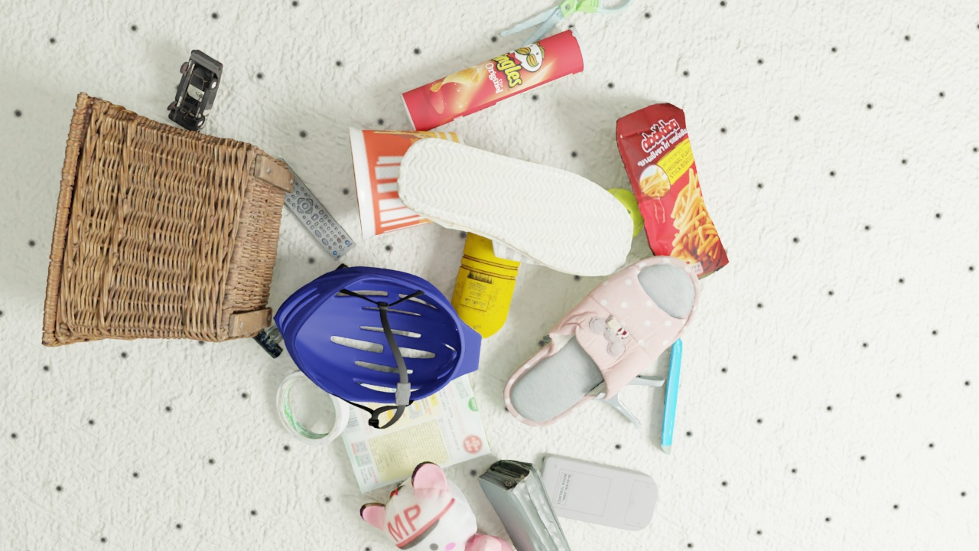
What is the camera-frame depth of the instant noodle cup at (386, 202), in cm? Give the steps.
Edges: (350, 142), (461, 142)
Actual size across the line of sight ≈ 12.6 cm
Size in the image = 461 − 350 = 111 px
Focal length ≈ 700 px
Depth = focal length × actual size ÷ size in the image = 700 × 12.6 ÷ 111 = 79.5 cm
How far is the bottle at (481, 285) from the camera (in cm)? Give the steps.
Edges: (491, 241), (471, 327)
Actual size across the line of sight ≈ 10.4 cm
Size in the image = √((491 − 471)² + (327 − 241)²) = 88 px
Depth = focal length × actual size ÷ size in the image = 700 × 10.4 ÷ 88 = 82.7 cm
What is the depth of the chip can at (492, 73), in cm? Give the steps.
Edges: (408, 114), (580, 48)
Actual size across the line of sight ≈ 21.4 cm
Size in the image = √((580 − 408)² + (114 − 48)²) = 184 px
Depth = focal length × actual size ÷ size in the image = 700 × 21.4 ÷ 184 = 81.4 cm
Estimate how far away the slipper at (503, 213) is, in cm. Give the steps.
Edges: (398, 172), (632, 240)
Actual size across the line of sight ≈ 26.4 cm
Size in the image = √((632 − 398)² + (240 − 172)²) = 244 px
Depth = focal length × actual size ÷ size in the image = 700 × 26.4 ÷ 244 = 75.7 cm
